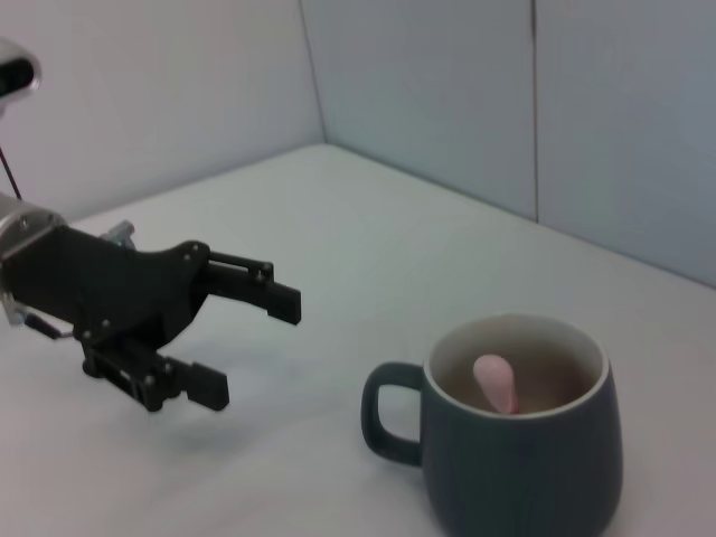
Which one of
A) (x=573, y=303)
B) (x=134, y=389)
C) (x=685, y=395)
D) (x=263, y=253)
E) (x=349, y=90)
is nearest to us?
(x=134, y=389)

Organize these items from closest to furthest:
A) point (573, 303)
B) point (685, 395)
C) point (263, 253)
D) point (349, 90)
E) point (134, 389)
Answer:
point (134, 389)
point (685, 395)
point (573, 303)
point (263, 253)
point (349, 90)

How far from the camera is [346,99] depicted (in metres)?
0.80

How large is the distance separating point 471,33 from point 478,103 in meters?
0.06

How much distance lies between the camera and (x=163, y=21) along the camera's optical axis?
73.8 cm

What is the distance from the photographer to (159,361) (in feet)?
1.05

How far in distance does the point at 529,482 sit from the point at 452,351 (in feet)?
0.23

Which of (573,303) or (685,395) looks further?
(573,303)

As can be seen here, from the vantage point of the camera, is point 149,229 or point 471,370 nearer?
point 471,370

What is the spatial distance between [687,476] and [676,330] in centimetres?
12.7

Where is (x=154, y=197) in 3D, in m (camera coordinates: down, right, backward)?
(-0.086, -0.248, -0.800)

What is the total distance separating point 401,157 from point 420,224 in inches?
5.66

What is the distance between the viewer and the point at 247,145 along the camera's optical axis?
843 mm

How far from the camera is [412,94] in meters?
0.68

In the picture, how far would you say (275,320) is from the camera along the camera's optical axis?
0.52 meters

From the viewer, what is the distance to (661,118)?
0.45m

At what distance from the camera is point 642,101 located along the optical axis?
45.9 centimetres

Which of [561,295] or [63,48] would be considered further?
[63,48]

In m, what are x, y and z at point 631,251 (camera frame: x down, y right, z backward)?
(-0.015, 0.204, -0.522)

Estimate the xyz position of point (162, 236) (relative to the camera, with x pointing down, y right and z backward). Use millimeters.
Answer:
(-34, -207, -693)

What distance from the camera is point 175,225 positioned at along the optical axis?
2.348 ft

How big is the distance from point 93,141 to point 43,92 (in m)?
0.07

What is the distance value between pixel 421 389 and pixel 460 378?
0.02 m
